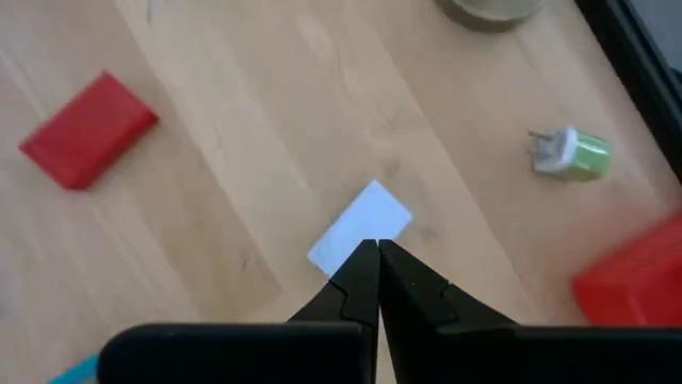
Find how much the red block located at (81, 140) is above or below the end effector axis, per the wrist camera. I need it in centimeters. Tell me briefly.
Just 1.7 cm up.
Left or right: where is the red block located at (81, 140) relative to the jaws? Tell me briefly.
The answer is left.
What is the projected distance from the fingertips to the red block located at (81, 140) along the approach direction (centimeters)? Tell me briefly.
Around 9.1 cm forward.
